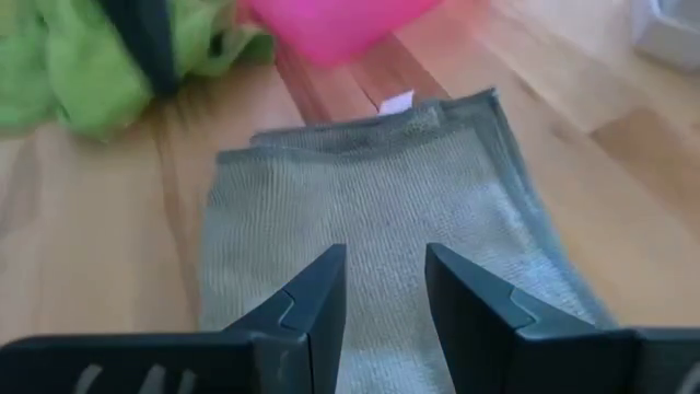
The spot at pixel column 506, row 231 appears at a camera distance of 16.8cm.
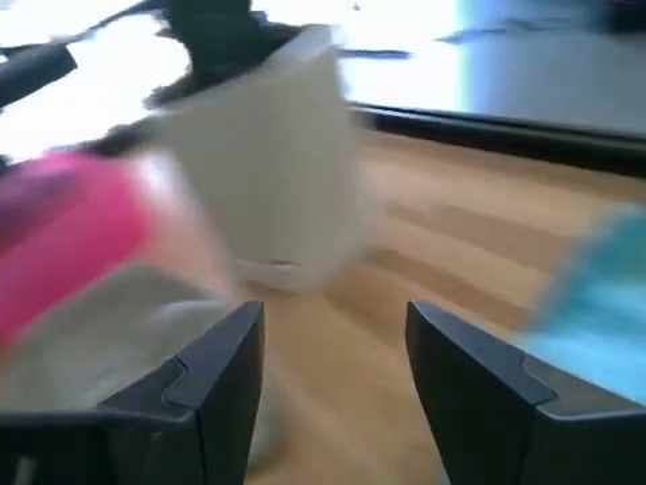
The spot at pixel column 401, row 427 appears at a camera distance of 20.3cm.
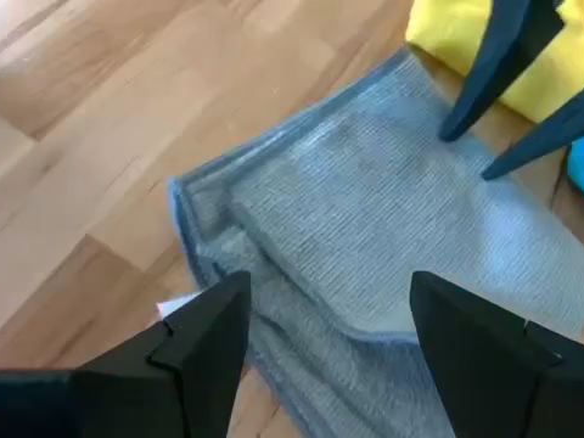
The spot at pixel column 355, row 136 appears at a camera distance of 19.5cm.
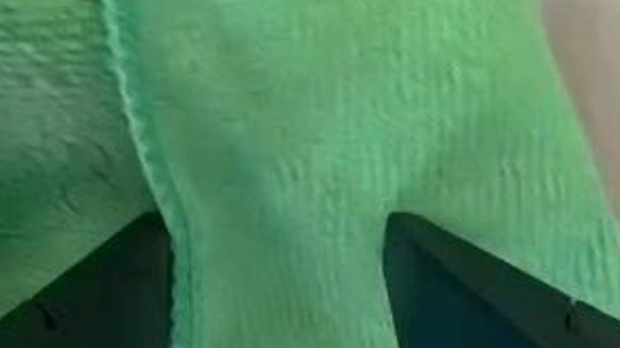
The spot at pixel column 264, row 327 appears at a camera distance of 11.5cm.
